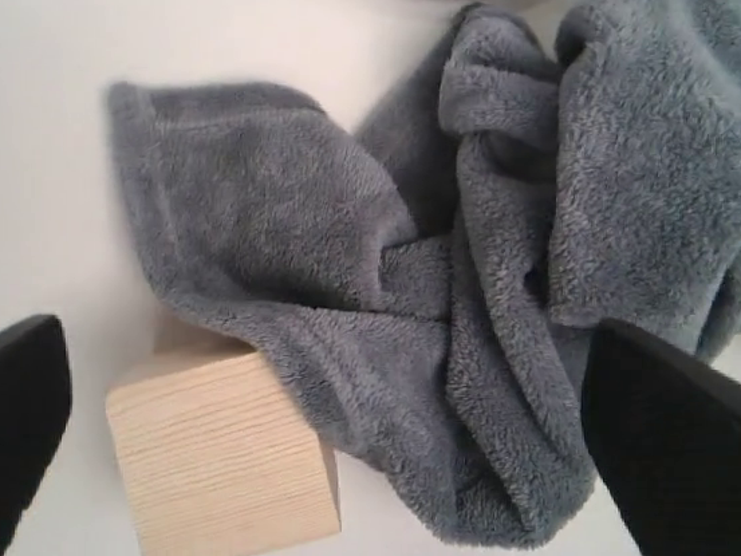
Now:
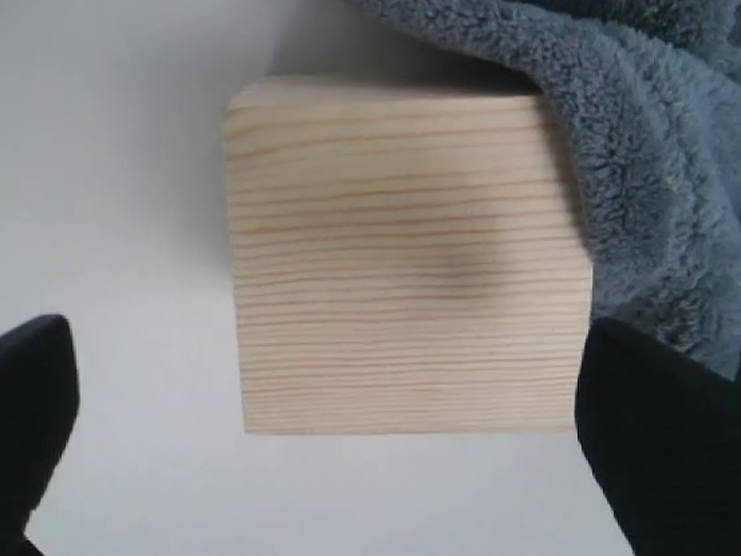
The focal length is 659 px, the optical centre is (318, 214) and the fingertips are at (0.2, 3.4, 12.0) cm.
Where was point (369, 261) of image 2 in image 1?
[198, 457]
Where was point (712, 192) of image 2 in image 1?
[359, 380]
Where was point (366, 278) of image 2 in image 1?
[198, 467]
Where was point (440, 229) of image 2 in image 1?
[230, 430]
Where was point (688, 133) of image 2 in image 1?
[336, 353]
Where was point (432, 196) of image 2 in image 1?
[221, 413]
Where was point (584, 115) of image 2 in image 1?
[273, 359]
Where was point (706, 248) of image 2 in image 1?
[368, 410]
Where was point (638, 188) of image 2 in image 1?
[312, 388]
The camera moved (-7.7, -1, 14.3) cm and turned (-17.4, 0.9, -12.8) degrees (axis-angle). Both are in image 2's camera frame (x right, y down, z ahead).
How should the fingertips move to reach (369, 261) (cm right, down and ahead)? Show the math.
Match in image 1: (198, 457)
Lens distortion: small
Without the rotation = (198, 457) rotated by (17.4, -0.9, 12.8) degrees = (168, 217)
Shift in x = 168 - 369 = -201 px
Pixels from centre = 168 - 318 = -150 px
Depth = (focal length * move right - pixels from centre * move ahead) / shift = (659 * (-7.7) - (-150) * 14.3) / (-201) = (-5074.3 - (-2145)) / (-201) = -2929.3 / (-201) = 14.6 cm
Right of the camera = (x - centre x) * depth / focal length = (369 - 318) * 14.6 / 659 = 1.1 cm
Down from the camera = (y - centre y) * depth / focal length = (261 - 214) * 14.6 / 659 = 1.0 cm
Offset = (right, down, depth) - fingertips = (1.1, 1.0, 14.6) - (0.2, 3.4, 12.0) = (0.9, -2.4, 2.6) cm
Between the fingers? no
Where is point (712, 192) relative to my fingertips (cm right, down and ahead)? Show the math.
Match in image 1: (359, 380)
Lens distortion: small
Without the rotation = (359, 380) rotated by (17.4, -0.9, 12.8) degrees = (333, 182)
Shift in x = 333 - 712 = -379 px
Pixels from centre = 333 - 318 = 15 px
Depth = (focal length * move right - pixels from centre * move ahead) / shift = (659 * (-7.7) - 15 * 14.3) / (-379) = (-5074.3 - 214.5) / (-379) = -5288.8 / (-379) = 14.0 cm
Right of the camera = (x - centre x) * depth / focal length = (712 - 318) * 14.0 / 659 = 8.4 cm
Down from the camera = (y - centre y) * depth / focal length = (192 - 214) * 14.0 / 659 = -0.5 cm
Offset = (right, down, depth) - fingertips = (8.4, -0.5, 14.0) - (0.2, 3.4, 12.0) = (8.2, -3.9, 2.0) cm
Between the fingers? no
